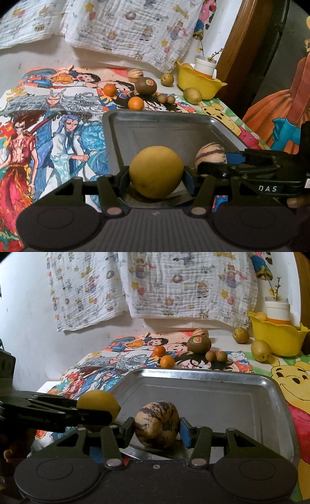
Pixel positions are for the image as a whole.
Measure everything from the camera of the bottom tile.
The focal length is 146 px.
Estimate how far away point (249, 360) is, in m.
0.303
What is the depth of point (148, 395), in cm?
26.1
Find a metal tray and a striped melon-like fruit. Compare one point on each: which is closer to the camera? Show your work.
Metal tray: pixel (213, 376), depth ≈ 25.8 cm
Striped melon-like fruit: pixel (157, 424), depth ≈ 12.0 cm
Compare the depths: 12.0 < 25.8
Closer: striped melon-like fruit
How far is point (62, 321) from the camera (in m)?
0.634
